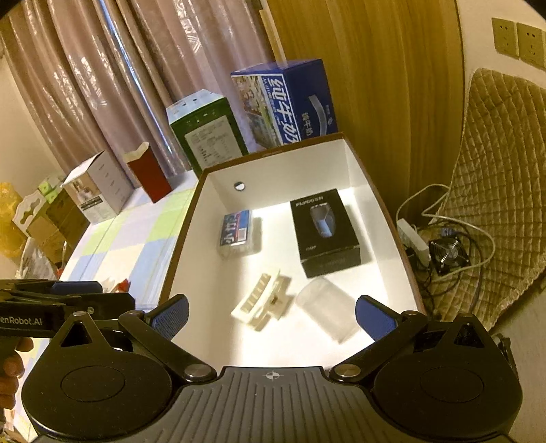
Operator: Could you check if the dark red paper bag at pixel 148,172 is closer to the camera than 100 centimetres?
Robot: yes
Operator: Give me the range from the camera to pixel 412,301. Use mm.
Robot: 187 millimetres
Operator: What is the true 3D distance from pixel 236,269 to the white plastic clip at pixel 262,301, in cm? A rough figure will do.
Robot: 10 centimetres
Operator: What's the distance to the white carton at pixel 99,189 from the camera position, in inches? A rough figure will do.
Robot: 24 inches
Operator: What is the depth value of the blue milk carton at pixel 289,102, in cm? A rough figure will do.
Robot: 42 centimetres
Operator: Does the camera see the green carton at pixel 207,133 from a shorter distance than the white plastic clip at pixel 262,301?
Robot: no
